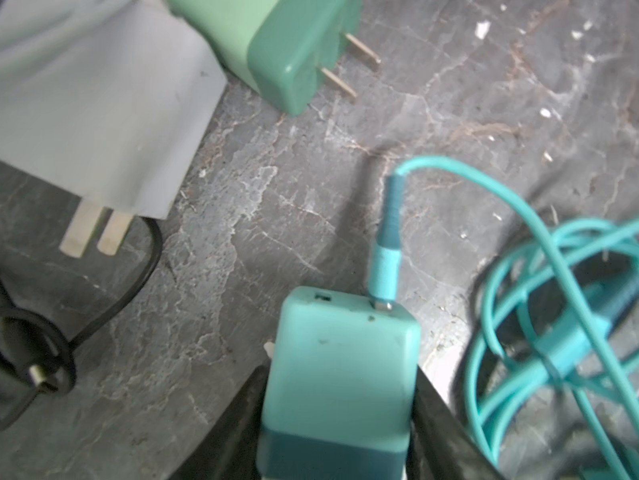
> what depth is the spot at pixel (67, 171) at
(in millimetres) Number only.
70
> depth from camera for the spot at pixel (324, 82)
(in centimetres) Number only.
9.7
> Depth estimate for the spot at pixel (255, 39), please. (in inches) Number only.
2.8
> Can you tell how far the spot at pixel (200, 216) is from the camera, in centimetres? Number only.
10.0
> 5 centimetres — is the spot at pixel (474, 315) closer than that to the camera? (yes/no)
no
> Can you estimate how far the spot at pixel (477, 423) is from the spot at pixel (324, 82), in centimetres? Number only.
12.6
